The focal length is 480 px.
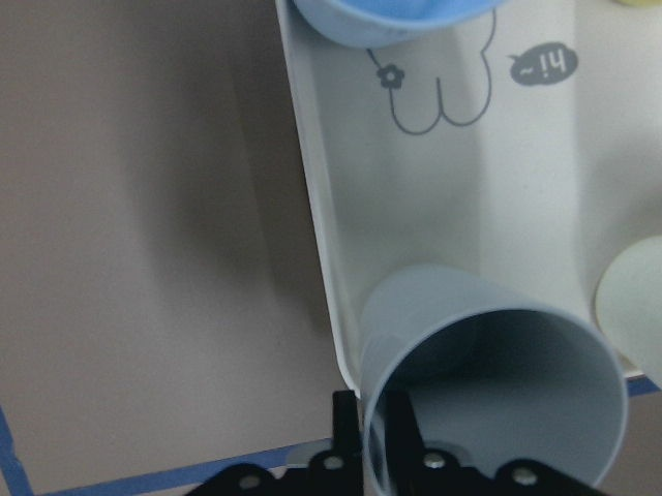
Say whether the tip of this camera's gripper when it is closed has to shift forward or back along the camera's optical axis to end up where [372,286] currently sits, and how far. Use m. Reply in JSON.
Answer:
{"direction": "forward", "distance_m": 0.048}

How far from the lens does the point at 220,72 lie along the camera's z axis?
0.184 metres

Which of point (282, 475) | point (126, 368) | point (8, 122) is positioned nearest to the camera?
point (282, 475)

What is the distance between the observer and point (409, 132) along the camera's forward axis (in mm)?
195

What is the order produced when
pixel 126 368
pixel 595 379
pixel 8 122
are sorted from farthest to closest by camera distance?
pixel 126 368, pixel 8 122, pixel 595 379

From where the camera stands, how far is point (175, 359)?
8.20 inches

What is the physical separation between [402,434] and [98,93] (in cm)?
16.2

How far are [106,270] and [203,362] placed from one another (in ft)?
0.184

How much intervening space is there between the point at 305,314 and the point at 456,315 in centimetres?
7.4

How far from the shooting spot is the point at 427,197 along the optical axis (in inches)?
7.94

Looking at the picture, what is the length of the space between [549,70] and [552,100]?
1.2 centimetres

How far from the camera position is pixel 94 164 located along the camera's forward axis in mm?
187

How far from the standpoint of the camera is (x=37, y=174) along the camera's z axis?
18.5 centimetres

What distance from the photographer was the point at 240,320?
0.207m

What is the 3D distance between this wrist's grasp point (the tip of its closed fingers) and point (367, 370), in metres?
0.017

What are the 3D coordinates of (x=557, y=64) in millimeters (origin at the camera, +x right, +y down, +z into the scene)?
(90, -75, 194)

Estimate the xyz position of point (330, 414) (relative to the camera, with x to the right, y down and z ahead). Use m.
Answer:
(-0.002, 0.076, 0.221)

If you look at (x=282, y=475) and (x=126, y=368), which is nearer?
(x=282, y=475)

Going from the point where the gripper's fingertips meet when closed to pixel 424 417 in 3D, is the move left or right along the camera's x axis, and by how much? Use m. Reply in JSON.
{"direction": "right", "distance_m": 0.025}

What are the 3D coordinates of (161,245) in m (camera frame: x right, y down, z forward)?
(-0.070, -0.002, 0.196)

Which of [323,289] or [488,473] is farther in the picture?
[323,289]

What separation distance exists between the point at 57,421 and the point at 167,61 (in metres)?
0.160

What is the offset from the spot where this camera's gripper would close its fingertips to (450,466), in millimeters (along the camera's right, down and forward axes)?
(15, -7, -48)

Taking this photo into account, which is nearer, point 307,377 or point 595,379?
point 595,379

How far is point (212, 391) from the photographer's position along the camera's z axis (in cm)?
21.4

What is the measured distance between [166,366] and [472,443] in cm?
13.0

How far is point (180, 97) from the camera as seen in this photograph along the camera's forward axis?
184mm
